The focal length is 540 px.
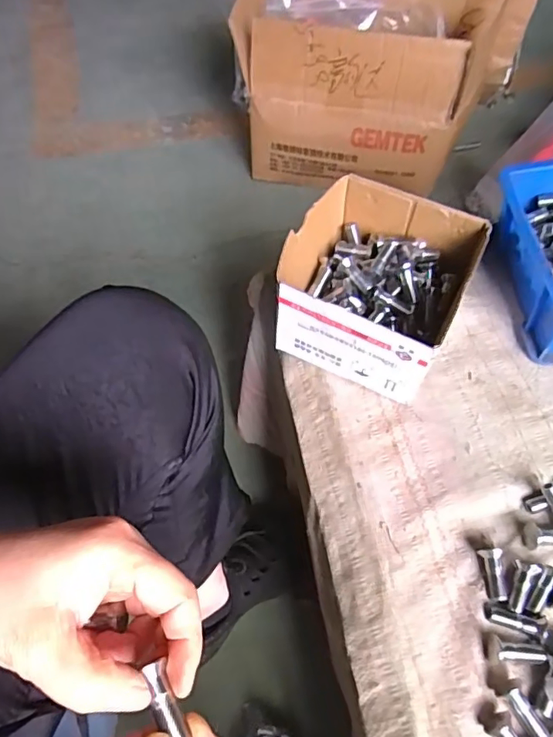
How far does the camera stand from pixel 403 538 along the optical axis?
387 millimetres

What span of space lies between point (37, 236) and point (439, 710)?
40.27 inches

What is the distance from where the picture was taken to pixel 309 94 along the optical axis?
3.127 ft

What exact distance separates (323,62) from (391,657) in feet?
2.90

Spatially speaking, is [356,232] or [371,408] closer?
[371,408]

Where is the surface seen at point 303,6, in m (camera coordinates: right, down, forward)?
(0.047, -0.605, 0.968)

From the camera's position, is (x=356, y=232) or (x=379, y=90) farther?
(x=379, y=90)

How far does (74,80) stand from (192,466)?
1248 millimetres

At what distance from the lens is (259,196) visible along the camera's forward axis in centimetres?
109.0

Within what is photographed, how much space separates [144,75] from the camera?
1390 mm

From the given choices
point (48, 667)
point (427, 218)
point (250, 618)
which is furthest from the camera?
point (250, 618)

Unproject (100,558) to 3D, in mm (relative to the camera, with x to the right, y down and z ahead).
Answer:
(-71, 78, 211)

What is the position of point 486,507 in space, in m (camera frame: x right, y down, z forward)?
(0.162, 0.108, 0.405)

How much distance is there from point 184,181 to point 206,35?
53.8 centimetres

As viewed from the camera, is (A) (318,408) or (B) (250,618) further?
(B) (250,618)

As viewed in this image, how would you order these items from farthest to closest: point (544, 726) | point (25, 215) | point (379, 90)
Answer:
point (25, 215) > point (379, 90) > point (544, 726)

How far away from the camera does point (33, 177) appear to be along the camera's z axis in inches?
44.75

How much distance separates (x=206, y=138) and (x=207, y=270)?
38.9 centimetres

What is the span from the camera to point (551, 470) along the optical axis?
0.42 meters

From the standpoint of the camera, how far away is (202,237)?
41.09 inches

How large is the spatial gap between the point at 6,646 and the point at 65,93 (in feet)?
4.51

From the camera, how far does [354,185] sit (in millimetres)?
488

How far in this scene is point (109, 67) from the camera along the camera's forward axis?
4.591ft
